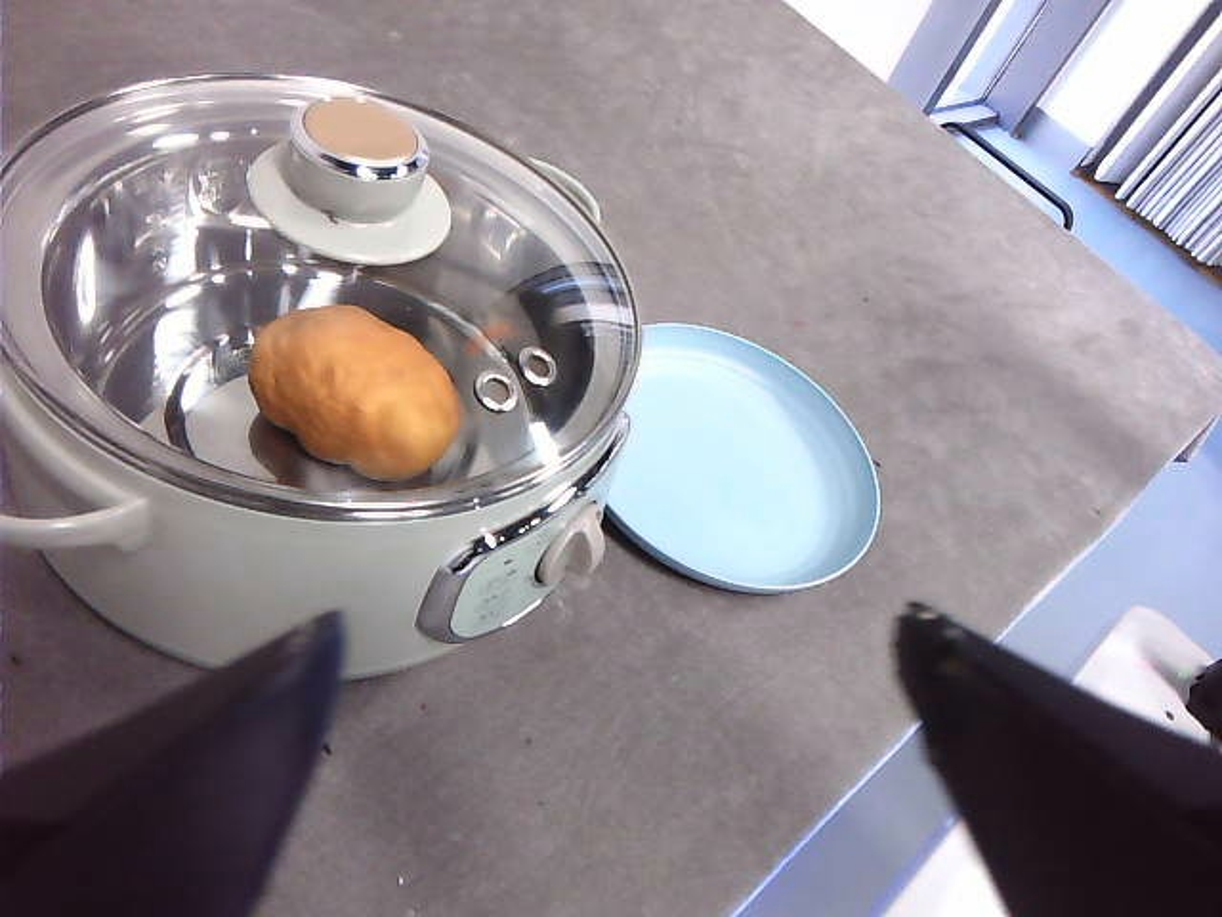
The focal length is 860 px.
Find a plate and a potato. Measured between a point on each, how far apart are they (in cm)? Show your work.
Plate: at (745, 486), depth ~ 52.7 cm
Potato: at (346, 381), depth ~ 34.3 cm
Offset in the image plane ~ 18.9 cm
Depth offset = 52.7 - 34.3 = 18.4 cm
Total distance = sqrt(offset in the image plane**2 + depth offset**2) = sqrt(18.9**2 + 18.4**2) = 26.4 cm
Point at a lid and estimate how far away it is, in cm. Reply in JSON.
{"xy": [146, 266], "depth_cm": 36.4}
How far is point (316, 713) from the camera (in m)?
0.120
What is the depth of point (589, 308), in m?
0.394
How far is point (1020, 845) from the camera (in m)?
0.103
